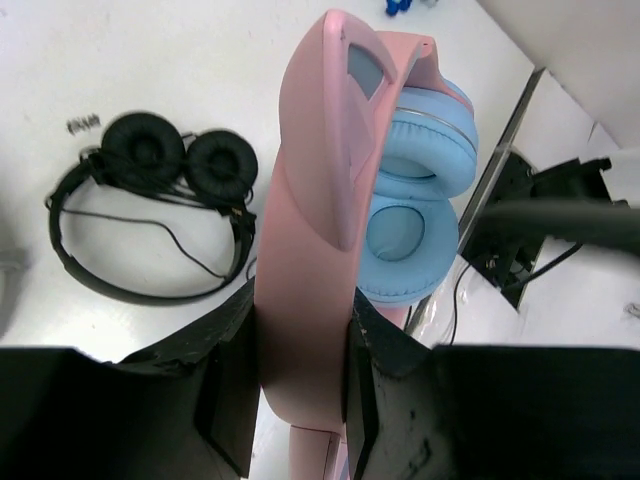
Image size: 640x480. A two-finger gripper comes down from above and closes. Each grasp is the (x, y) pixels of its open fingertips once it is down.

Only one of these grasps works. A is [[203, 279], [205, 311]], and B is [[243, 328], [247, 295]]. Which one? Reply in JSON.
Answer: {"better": "A", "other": "misses"}

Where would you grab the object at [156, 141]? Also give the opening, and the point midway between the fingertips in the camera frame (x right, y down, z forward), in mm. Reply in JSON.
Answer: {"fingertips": [[219, 227], [261, 234]], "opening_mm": 41, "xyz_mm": [-77, -12, 384]}

